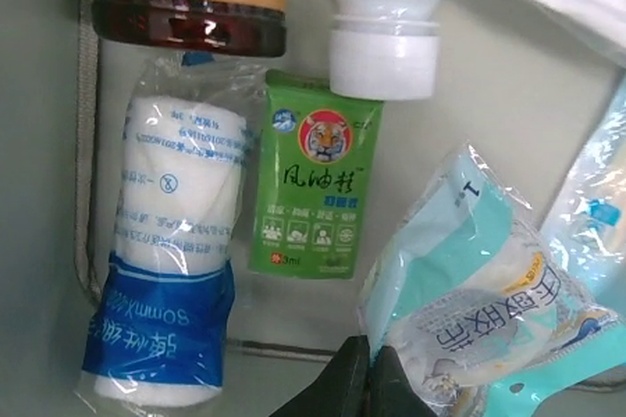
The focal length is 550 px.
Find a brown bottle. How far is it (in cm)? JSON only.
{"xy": [202, 0], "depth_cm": 11.6}
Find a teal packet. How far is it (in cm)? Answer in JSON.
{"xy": [493, 330], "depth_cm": 14.9}
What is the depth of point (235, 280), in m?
0.19
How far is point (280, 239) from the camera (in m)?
0.17
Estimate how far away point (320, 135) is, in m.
0.15
